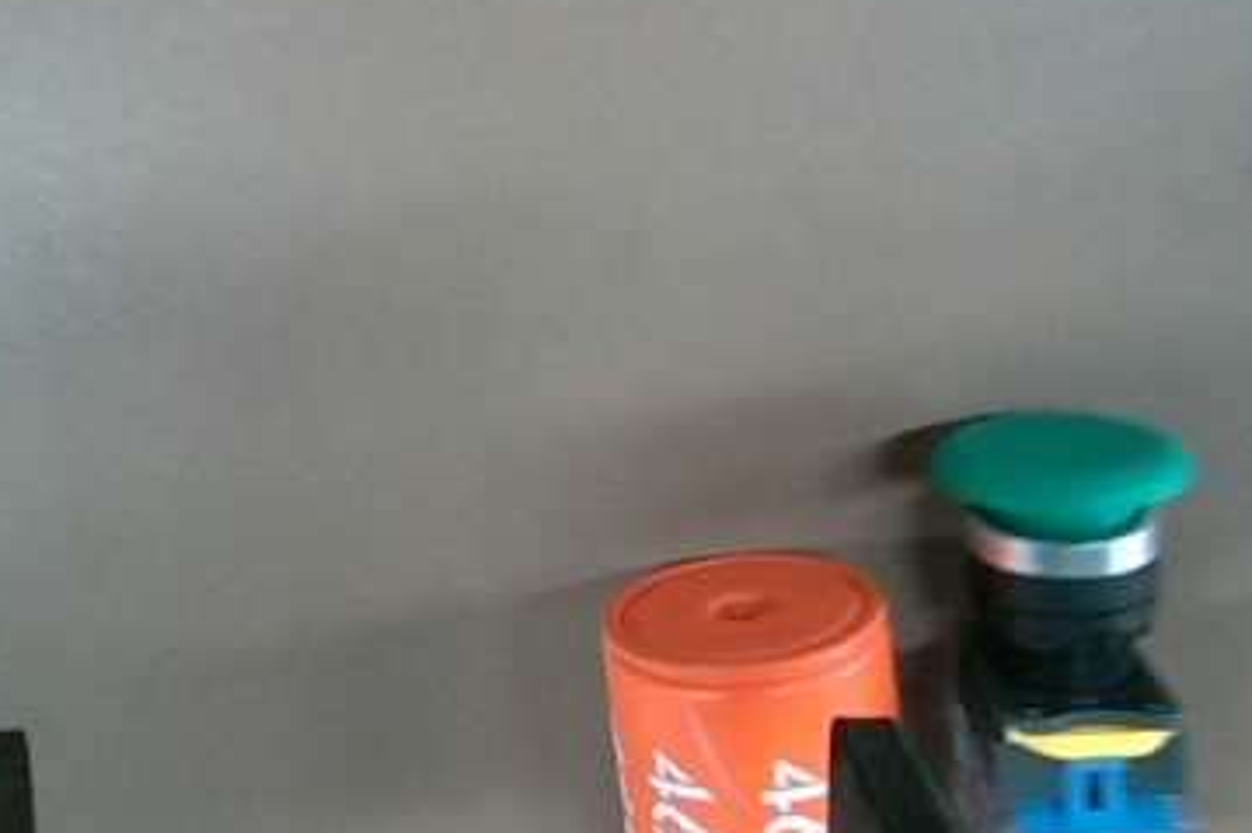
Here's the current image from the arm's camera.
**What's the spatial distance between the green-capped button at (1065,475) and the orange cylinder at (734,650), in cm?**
5.8 cm

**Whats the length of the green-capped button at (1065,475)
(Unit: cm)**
3.8 cm

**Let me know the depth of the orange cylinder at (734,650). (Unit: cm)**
20.8 cm

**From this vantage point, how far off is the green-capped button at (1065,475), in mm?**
209 mm

